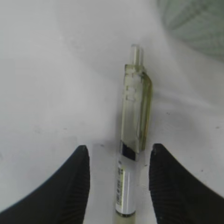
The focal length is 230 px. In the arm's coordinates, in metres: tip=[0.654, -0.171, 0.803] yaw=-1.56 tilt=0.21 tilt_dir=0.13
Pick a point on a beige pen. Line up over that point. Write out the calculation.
Beige pen: pixel (133, 140)
Going straight down, the gripper lands at: (118, 145)
Gap right in the image ≈ 0.008 m
Gap up in the image ≈ 0.003 m
Image right, in the arm's axes = (cos(yaw), sin(yaw)) = (cos(-1.56), sin(-1.56)) = (0.011, -1.000)
Image up, in the arm's axes = (-sin(yaw), cos(yaw)) = (1.000, 0.011)
Move = gap right * image right + gap up * image up = 0.008 * (0.011, -1.000) + 0.003 * (1.000, 0.011) = (0.003, -0.008) m
Target = tip + move = (0.654, -0.171) + (0.003, -0.008) = (0.657, -0.179) m
Length of the move = sqrt(0.003^2 + (-0.008)^2) = 0.009 m
Lined up already (within 0.02 m)? 0.009 < 0.02, so yes
